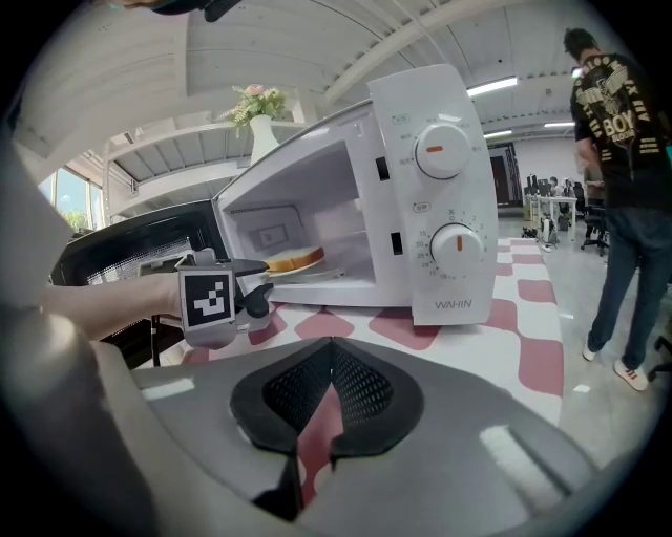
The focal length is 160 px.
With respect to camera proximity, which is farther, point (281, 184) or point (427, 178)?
point (281, 184)

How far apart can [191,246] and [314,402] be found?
0.338 metres

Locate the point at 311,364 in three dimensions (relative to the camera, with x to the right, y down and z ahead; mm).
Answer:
(-13, 59, 82)

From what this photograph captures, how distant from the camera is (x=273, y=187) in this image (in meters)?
0.251

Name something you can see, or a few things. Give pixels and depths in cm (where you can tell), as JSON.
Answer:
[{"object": "pale plate", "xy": [321, 276], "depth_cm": 27.1}, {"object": "person", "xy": [618, 157]}, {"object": "toast-coloured bread slice", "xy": [294, 258], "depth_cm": 29.2}]

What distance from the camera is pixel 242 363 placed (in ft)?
0.218

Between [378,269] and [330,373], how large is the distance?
12.3 centimetres

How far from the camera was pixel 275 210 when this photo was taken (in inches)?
16.60

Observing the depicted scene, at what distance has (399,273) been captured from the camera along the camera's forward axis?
6.77 inches

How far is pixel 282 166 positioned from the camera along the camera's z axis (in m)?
0.188

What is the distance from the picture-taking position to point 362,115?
12.8 centimetres

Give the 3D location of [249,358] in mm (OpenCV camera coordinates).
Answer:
(-46, 52, 72)

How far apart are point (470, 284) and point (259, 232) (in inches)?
17.13

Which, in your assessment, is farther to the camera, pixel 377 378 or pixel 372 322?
pixel 372 322

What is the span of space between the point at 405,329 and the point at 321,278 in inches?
6.11

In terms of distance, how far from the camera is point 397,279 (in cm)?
17.6

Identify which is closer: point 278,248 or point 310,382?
point 310,382

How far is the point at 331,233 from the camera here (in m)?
0.508
